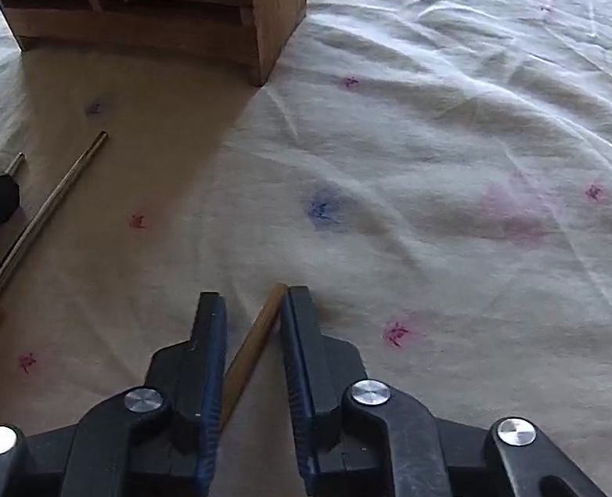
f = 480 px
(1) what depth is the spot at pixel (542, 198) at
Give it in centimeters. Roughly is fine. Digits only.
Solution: 15
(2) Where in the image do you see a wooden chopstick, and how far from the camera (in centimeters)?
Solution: (258, 335), 13 cm
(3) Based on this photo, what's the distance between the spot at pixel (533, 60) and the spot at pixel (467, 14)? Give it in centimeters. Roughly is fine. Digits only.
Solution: 4
